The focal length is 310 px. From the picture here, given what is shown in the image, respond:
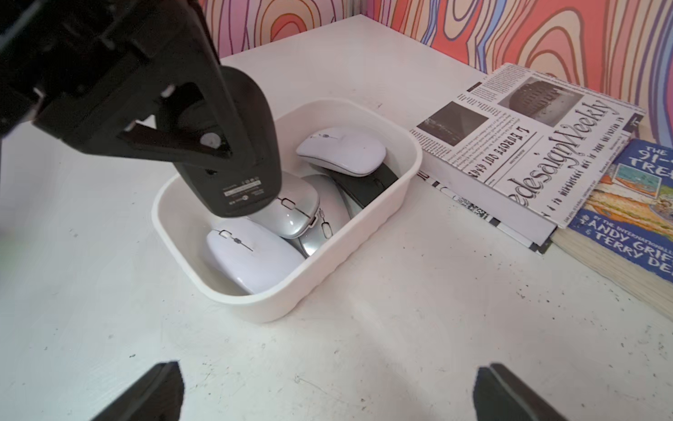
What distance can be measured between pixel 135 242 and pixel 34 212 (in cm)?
14.2

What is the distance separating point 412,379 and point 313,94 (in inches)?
16.14

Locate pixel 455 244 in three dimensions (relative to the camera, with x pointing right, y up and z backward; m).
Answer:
(0.122, -0.032, -0.315)

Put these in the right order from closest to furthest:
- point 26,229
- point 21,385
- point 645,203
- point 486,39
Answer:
point 21,385 → point 645,203 → point 26,229 → point 486,39

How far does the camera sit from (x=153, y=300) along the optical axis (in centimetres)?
28.1

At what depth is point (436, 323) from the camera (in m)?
0.264

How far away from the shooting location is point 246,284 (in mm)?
265

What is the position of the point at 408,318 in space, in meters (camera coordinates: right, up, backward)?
(0.063, -0.088, -0.267)

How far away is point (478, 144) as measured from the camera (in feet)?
1.154

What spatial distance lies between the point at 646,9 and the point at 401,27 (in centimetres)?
42.0

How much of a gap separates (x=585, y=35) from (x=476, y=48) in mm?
170

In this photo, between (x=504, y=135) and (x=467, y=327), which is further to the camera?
(x=504, y=135)

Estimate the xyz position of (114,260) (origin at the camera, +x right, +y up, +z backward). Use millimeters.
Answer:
(-225, -47, -308)

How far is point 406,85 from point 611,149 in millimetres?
290

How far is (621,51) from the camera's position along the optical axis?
0.408m

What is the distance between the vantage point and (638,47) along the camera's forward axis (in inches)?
15.44

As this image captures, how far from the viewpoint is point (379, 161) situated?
0.332 m

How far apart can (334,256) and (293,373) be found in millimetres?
93

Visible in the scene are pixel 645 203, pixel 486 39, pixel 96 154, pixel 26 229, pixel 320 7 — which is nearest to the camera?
pixel 96 154

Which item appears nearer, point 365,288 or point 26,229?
point 365,288

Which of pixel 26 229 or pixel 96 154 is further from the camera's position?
pixel 26 229

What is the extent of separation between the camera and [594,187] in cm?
32.6

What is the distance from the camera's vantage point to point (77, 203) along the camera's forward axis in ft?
1.168
